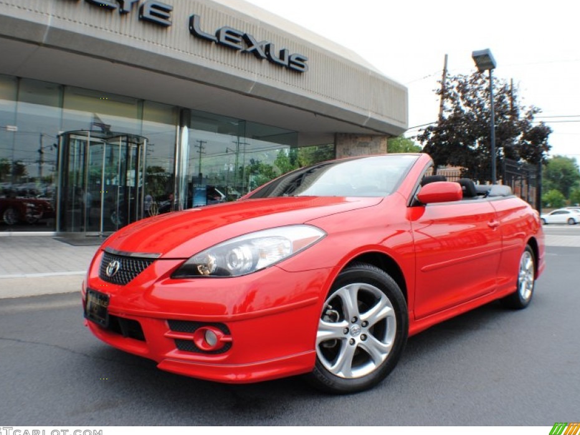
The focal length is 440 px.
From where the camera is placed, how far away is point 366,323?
2.41 metres

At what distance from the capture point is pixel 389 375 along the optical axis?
263 cm

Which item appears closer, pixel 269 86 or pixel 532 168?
pixel 269 86

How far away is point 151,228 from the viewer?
2.66 metres

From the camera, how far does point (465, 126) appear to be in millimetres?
16935

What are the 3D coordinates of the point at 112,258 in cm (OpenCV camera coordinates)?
(-101, 23, 249)

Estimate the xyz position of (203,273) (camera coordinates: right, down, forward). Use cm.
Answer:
(-41, 27, 209)

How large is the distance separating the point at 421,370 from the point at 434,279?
1.92 ft

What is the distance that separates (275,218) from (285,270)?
14.8 inches

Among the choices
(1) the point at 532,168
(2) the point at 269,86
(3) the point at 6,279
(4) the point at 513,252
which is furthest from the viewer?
(1) the point at 532,168

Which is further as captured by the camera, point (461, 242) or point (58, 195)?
point (58, 195)

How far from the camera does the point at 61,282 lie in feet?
17.4

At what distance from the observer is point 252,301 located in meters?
1.99

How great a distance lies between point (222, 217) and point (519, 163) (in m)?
16.6

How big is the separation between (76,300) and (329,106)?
9.24 metres

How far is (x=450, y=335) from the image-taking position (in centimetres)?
353

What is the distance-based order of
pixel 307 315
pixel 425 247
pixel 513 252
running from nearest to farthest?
1. pixel 307 315
2. pixel 425 247
3. pixel 513 252

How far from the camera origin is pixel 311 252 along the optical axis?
2183mm

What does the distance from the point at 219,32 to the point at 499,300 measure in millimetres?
7995

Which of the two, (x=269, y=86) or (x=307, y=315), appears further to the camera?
(x=269, y=86)

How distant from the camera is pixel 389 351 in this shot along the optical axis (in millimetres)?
2493

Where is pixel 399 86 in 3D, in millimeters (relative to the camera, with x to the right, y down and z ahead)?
(3775, -4516, 14964)

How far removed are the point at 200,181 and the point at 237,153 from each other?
5.36ft
